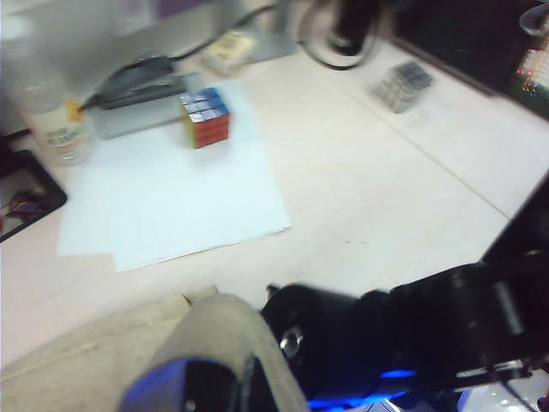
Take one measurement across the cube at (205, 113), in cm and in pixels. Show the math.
Real size ≈ 7.8 cm
Edge pixels: (198, 91), (215, 142)
Apparent size = sqrt((215 - 198)^2 + (142 - 91)^2) = 54 px
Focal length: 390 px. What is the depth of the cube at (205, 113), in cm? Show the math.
Depth = focal length * real size / apparent size = 390 * 7.8 / 54 = 56.3 cm
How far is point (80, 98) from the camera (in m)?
0.616
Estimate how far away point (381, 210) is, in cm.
60.0
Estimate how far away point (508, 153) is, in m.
0.698
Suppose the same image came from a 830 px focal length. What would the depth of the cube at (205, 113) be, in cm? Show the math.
Depth = focal length * real size / apparent size = 830 * 7.8 / 54 = 119.9 cm
